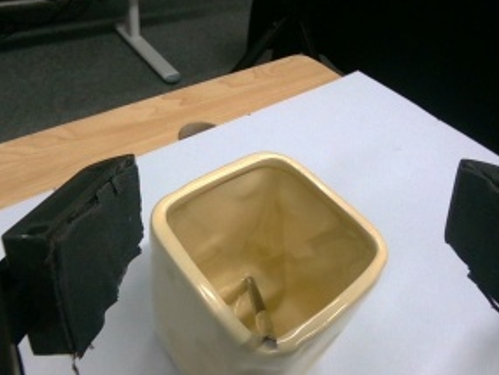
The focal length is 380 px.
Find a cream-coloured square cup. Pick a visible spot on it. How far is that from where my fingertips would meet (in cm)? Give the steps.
Where the fingertips would meet: pixel (291, 190), depth ≈ 11.4 cm
Cream-coloured square cup: pixel (254, 221), depth ≈ 22.3 cm
Ahead = object depth − fingertip depth = 22.3 − 11.4 = 10.9 cm
Right of the fingertips ≈ -1.2 cm
Down from the fingertips ≈ 2.6 cm
Distance = √(ahead² + right² + down²) = √(10.9² + (-1.2)² + 2.6²) = 11.3 cm
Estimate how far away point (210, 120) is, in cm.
42.1
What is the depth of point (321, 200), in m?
0.187
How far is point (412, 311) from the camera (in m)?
0.269
